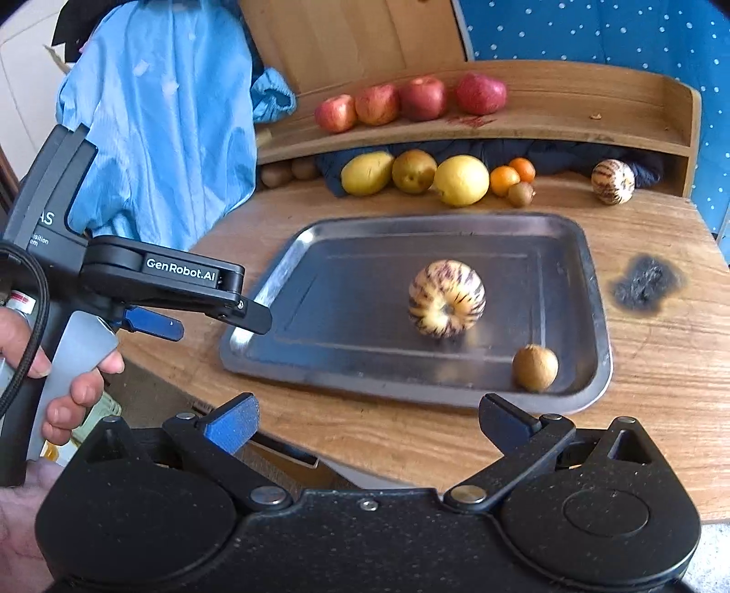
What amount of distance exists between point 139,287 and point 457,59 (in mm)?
472

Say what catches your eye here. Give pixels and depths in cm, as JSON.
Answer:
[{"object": "round purple-striped cream melon", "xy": [446, 299], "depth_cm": 20.6}, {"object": "rectangular steel tray", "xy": [588, 273], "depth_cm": 21.8}]

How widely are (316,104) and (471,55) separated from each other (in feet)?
0.873

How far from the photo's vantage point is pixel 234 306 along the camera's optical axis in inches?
7.02

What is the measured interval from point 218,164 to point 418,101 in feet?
1.066

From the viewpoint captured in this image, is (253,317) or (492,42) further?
(492,42)

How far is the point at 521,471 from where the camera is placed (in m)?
0.062

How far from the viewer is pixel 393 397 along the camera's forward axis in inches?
7.93

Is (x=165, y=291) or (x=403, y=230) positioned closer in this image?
(x=165, y=291)

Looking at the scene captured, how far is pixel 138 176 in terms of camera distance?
15.10 inches

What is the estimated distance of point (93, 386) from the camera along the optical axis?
137 mm

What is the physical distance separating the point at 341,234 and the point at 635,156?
36.5 cm

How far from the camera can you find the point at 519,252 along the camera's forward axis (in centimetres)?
27.3

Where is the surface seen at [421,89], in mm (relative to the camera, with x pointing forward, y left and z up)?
(357, -66, 284)

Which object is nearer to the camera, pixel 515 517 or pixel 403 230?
pixel 515 517

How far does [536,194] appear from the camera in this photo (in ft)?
1.077

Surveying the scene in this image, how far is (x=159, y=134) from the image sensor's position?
15.23 inches

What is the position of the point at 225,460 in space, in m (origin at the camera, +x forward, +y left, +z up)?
(0.066, 0.032, -0.032)
